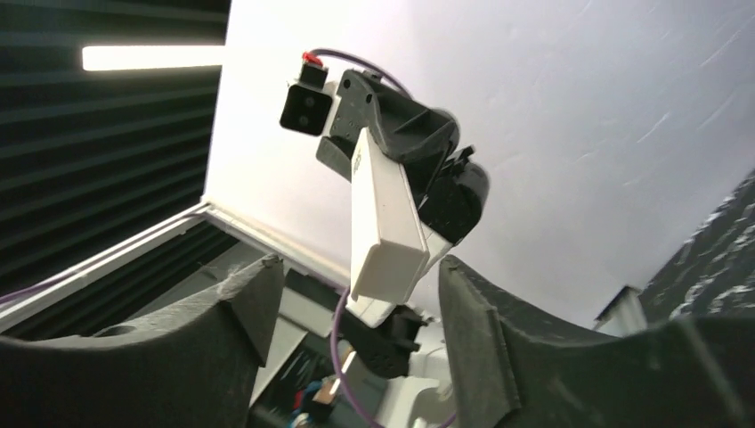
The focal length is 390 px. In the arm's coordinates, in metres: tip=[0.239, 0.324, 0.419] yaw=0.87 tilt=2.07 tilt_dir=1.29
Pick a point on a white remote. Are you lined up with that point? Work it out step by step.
White remote: at (385, 227)
Where the gripper would land if lowered straight down: (362, 265)
Offset right in the picture ≈ 0.018 m
Offset up in the picture ≈ 0.001 m
Picture right, in the arm's axes = (cos(yaw), sin(yaw)) = (cos(0.87), sin(0.87)) = (0.645, 0.764)
Picture up, in the arm's axes = (-sin(yaw), cos(yaw)) = (-0.764, 0.645)
Move = offset right × picture right + offset up × picture up = 0.018 × (0.645, 0.764) + 0.001 × (-0.764, 0.645) = (0.011, 0.014) m
Goal = tip + move = (0.239, 0.324) + (0.011, 0.014) = (0.250, 0.338) m
Distance to move = √(0.011² + 0.014²) = 0.018 m
Lined up (within 0.02 m)? 0.018 < 0.02, so yes
